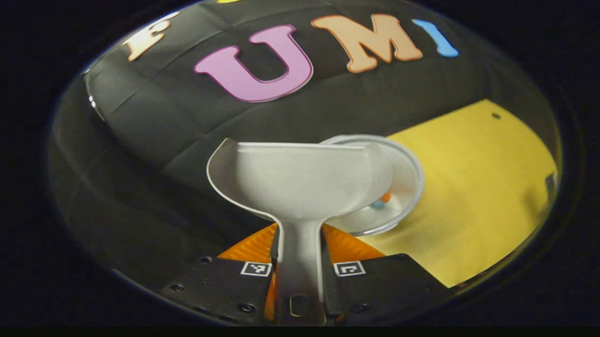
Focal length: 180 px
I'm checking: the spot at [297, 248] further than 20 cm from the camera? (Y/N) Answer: N
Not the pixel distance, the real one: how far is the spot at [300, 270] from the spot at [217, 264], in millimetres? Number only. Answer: 53
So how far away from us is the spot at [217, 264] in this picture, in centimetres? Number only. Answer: 6.6
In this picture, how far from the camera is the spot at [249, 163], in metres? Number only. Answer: 0.185
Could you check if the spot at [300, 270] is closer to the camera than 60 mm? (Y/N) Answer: N
